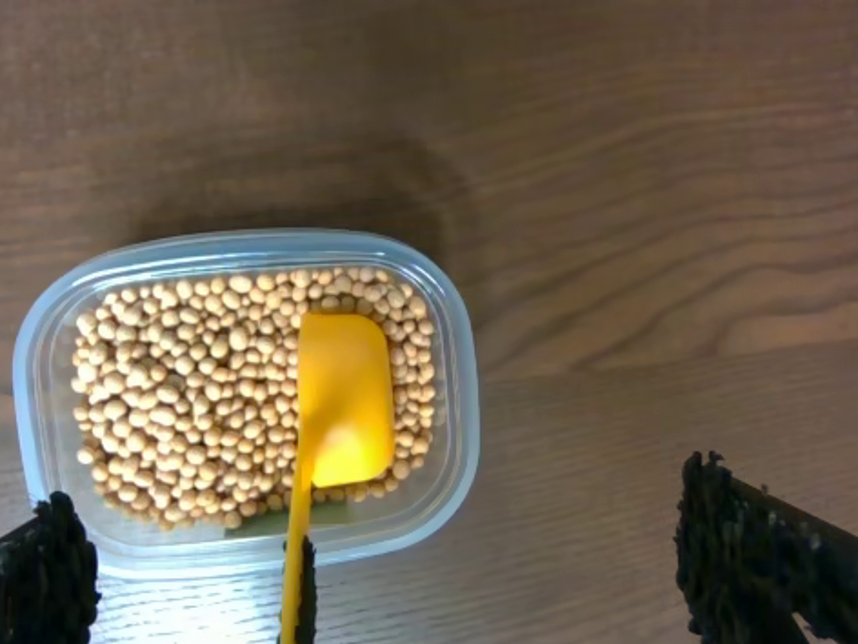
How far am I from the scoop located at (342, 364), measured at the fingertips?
That's about 12.0 cm.
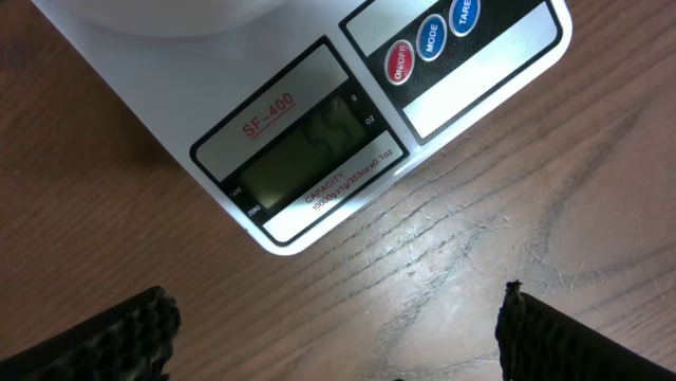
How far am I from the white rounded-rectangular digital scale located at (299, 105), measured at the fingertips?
That's about 7.6 cm.
